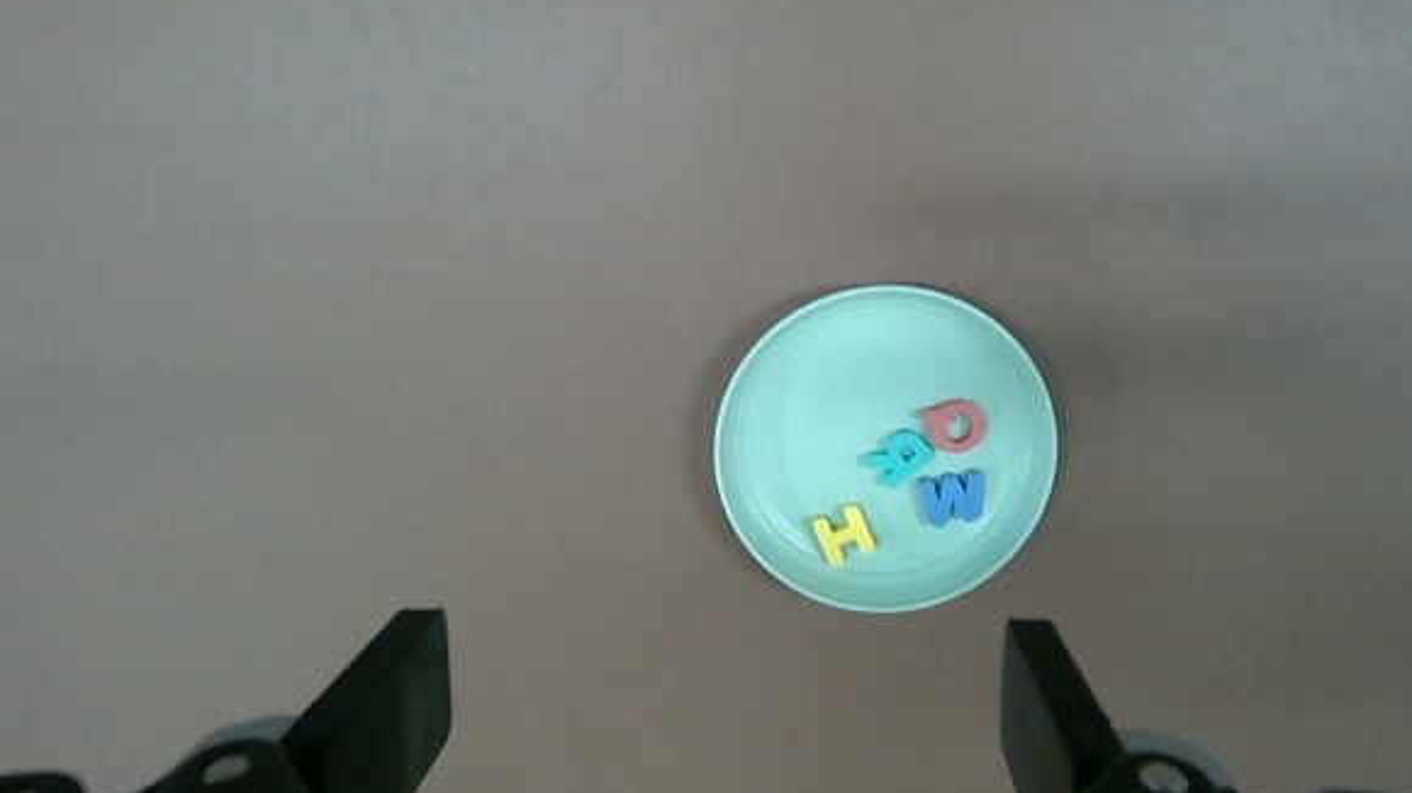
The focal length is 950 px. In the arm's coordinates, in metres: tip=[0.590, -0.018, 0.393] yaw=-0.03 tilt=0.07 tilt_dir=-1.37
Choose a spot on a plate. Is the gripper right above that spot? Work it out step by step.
Plate: pixel (901, 529)
Going straight down, the gripper lands at: (759, 314)
Offset right in the picture ≈ 0.084 m
Offset up in the picture ≈ -0.136 m
Picture right, in the arm's axes = (cos(yaw), sin(yaw)) = (cos(-0.03), sin(-0.03)) = (1.000, -0.030)
Picture up, in the arm's axes = (-sin(yaw), cos(yaw)) = (0.030, 1.000)
Move = offset right · picture right + offset up · picture up = 0.084 · (1.000, -0.030) + (-0.136) · (0.030, 1.000) = (0.080, -0.139) m
New position = tip + move = (0.590, -0.018) + (0.080, -0.139) = (0.670, -0.157) m
Length of the move = √(0.080² + (-0.139)²) = 0.160 m
Lined up (within 0.02 m)? 0.160 ≥ 0.02, so no
